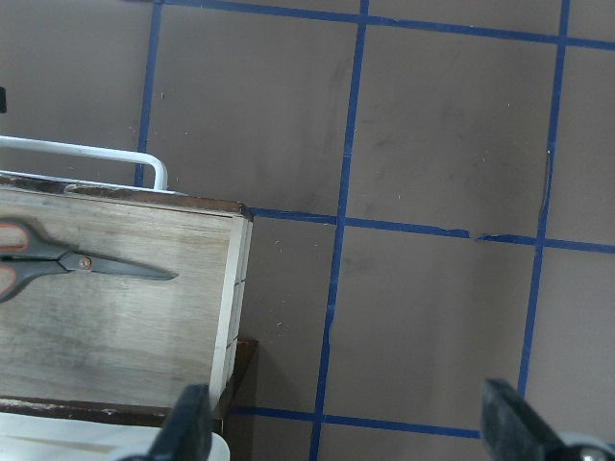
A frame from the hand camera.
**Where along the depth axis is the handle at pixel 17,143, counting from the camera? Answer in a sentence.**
The handle at pixel 17,143 appears at a camera distance of 15.0 inches.

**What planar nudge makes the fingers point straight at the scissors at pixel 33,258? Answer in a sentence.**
Lining the jaws up with the scissors at pixel 33,258 requires a translation of 10.5 inches left and 0.3 inches up.

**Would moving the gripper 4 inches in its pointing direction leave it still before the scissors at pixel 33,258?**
Yes.

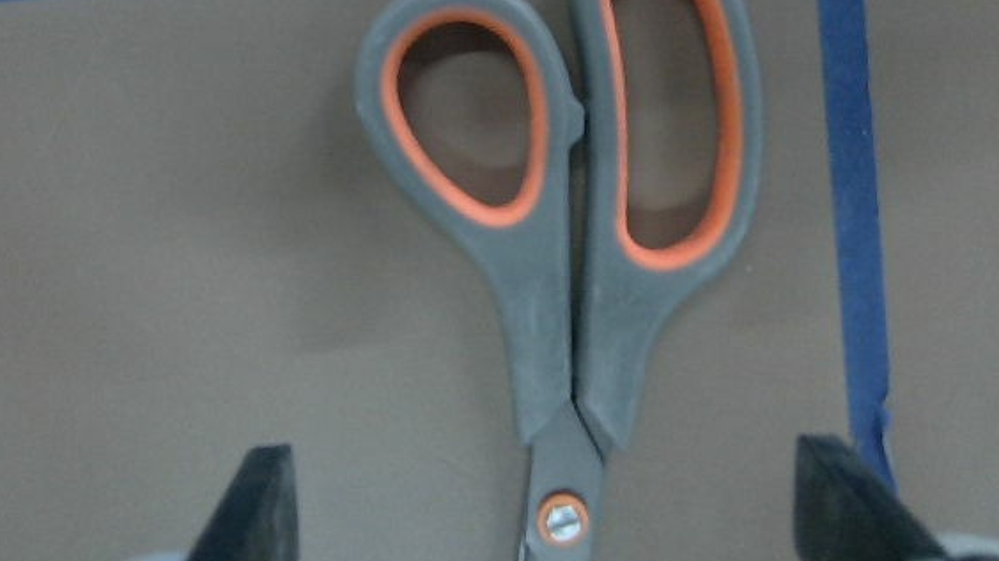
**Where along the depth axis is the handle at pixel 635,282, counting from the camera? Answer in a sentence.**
The handle at pixel 635,282 appears at a camera distance of 6.4 inches.

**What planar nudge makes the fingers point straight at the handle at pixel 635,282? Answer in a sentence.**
Lining the jaws up with the handle at pixel 635,282 requires a translation of 0.7 inches right and 1.3 inches up.

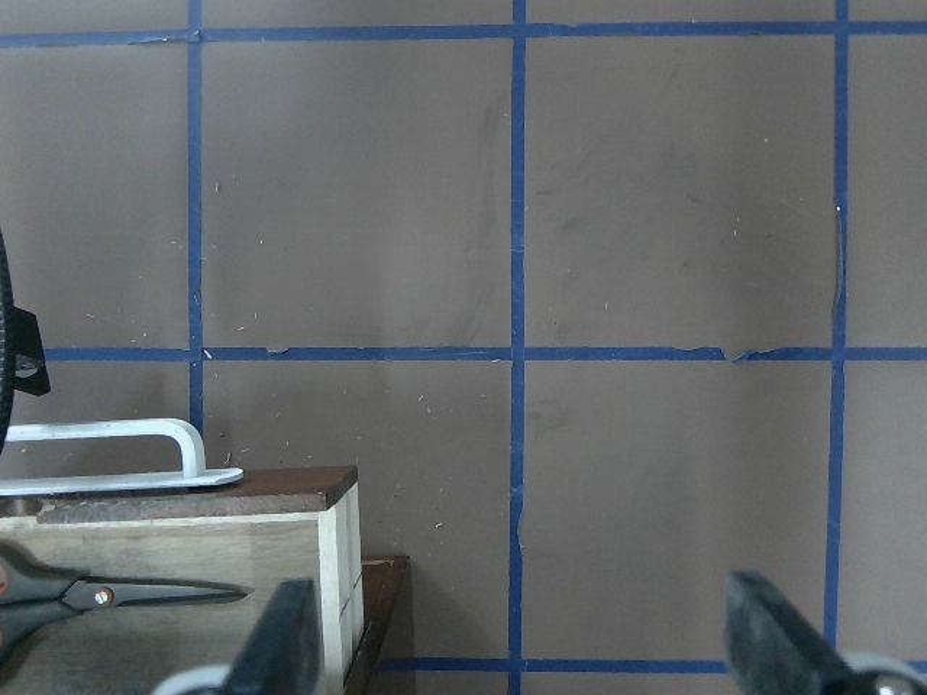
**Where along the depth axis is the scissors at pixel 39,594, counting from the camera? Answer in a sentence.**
The scissors at pixel 39,594 appear at a camera distance of 13.2 inches.

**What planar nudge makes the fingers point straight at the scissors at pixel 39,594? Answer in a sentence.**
Lining the jaws up with the scissors at pixel 39,594 requires a translation of 9.0 inches left and 3.3 inches down.

